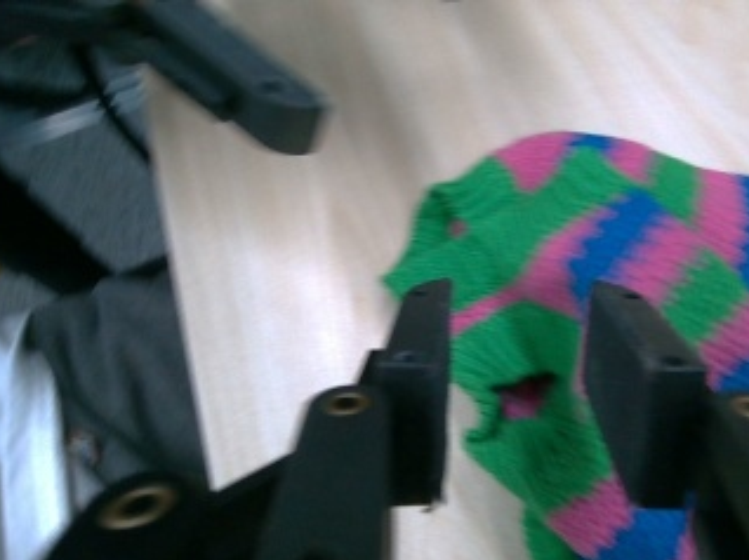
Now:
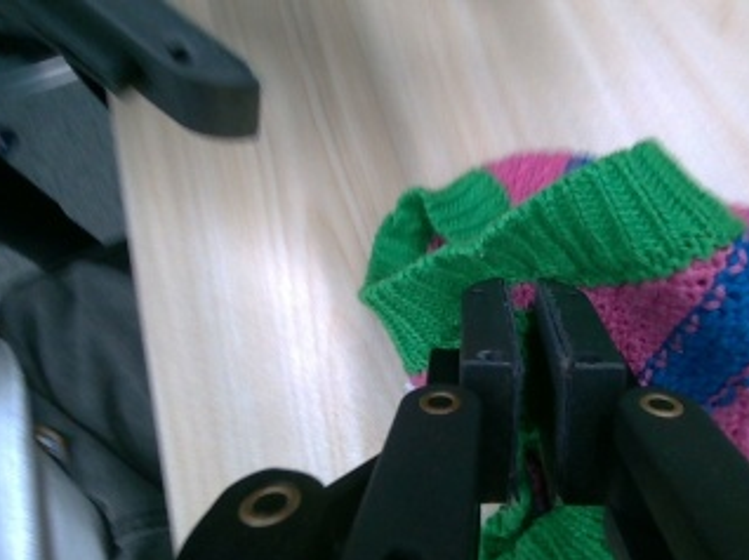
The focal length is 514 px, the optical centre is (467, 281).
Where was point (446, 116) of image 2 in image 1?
[450, 124]
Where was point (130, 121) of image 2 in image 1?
[167, 140]
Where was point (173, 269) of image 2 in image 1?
[208, 267]
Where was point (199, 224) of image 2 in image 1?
[231, 227]
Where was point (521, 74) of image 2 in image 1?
[516, 86]
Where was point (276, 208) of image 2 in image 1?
[301, 209]
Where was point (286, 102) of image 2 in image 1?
hidden
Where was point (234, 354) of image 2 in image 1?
[266, 338]
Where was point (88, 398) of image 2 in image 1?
[116, 407]
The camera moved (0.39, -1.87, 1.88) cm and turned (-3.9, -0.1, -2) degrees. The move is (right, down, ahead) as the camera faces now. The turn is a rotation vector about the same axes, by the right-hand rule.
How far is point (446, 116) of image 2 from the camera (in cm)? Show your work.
In image 1: (450, 124)
Lens distortion: small
Without the rotation = (450, 124) rotated by (3.9, 0.1, 2) degrees = (457, 84)
Shift in y = 84 - 116 = -32 px
Pixels from centre = 84 - 281 = -197 px
Depth = (focal length * move down - pixels from centre * move ahead) / shift = (514 * (-1.87) - (-197) * 1.88) / (-32) = (-961.18 - (-370.36)) / (-32) = -590.82 / (-32) = 18.5 cm
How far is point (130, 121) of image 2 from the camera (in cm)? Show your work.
In image 1: (167, 140)
Lens distortion: small
Without the rotation = (167, 140) rotated by (3.9, 0.1, 2) degrees = (167, 91)
Shift in x = 167 - 130 = 37 px
Pixels from centre = 167 - 467 = -300 px
Depth = (focal length * move right - pixels from centre * move ahead) / shift = (514 * 0.39 - (-300) * 1.88) / 37 = (200.46 - (-564)) / 37 = 764.46 / 37 = 20.7 cm
